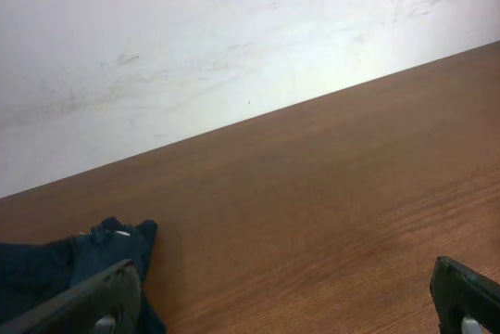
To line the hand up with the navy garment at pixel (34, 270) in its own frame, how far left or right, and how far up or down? left: 0.264 m, then down: 0.160 m
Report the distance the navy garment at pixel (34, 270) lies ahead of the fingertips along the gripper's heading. 0.159 m
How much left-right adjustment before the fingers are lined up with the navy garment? left: 0.264 m
